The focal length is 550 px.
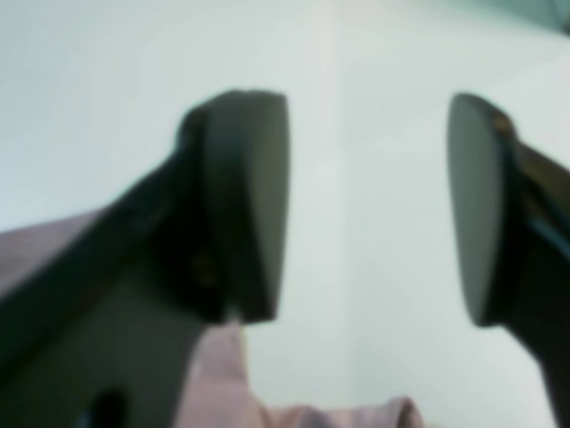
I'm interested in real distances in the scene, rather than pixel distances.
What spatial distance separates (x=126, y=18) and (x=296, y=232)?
0.17 m

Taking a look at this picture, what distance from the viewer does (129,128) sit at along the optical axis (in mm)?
291

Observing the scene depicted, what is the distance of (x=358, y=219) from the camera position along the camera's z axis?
0.870 feet

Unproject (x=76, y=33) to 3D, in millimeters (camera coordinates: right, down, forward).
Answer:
(-116, -103, 321)

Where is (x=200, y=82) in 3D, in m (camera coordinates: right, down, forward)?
(-0.045, -0.073, 0.305)

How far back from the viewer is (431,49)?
1.045ft

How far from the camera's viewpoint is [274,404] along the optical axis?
0.23 metres

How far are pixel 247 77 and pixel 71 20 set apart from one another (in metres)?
0.11

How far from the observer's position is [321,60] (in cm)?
31.3

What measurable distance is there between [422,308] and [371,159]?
8.2cm

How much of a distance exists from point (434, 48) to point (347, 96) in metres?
0.07

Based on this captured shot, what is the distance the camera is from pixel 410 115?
0.964 ft

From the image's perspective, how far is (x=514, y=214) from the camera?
0.08m

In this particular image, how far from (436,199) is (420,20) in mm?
131

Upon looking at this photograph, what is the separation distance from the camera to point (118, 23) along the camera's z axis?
325 millimetres

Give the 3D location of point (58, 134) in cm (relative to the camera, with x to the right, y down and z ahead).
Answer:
(-11.0, -4.0, 28.8)

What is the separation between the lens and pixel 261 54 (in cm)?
31.5

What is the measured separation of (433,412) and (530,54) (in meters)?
0.22
